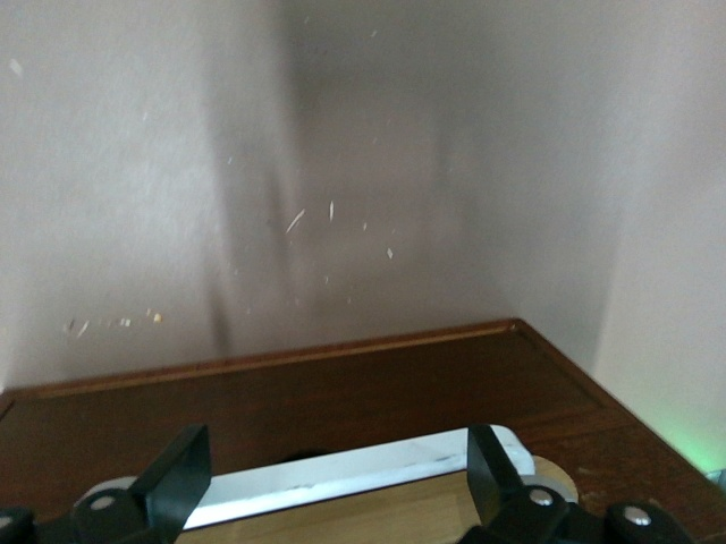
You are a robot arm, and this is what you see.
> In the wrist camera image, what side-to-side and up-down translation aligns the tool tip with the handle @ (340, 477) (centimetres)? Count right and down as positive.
[0.1, 1.3]
